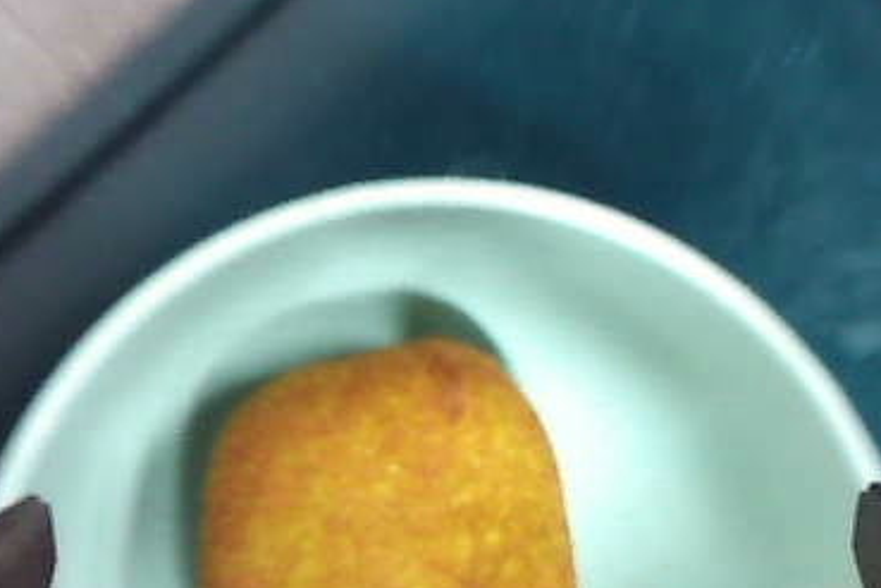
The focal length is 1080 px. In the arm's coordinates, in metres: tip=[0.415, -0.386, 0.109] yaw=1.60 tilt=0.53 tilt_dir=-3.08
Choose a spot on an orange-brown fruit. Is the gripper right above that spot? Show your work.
Orange-brown fruit: at (387, 582)
Spot straight below the gripper: (471, 506)
Gap right in the image ~ -0.011 m
Gap up in the image ~ -0.010 m
Image right, in the arm's axes = (cos(yaw), sin(yaw)) = (cos(1.60), sin(1.60)) = (-0.029, 1.000)
Image up, in the arm's axes = (-sin(yaw), cos(yaw)) = (-1.000, -0.029)
Move = gap right * image right + gap up * image up = -0.011 * (-0.029, 1.000) + (-0.010) * (-1.000, -0.029) = (0.010, -0.011) m
Goal = tip + move = (0.415, -0.386) + (0.010, -0.011) = (0.425, -0.397) m
Distance to move = sqrt(0.010**2 + (-0.011)**2) = 0.015 m
Lined up (within 0.02 m)? 0.015 < 0.02, so yes
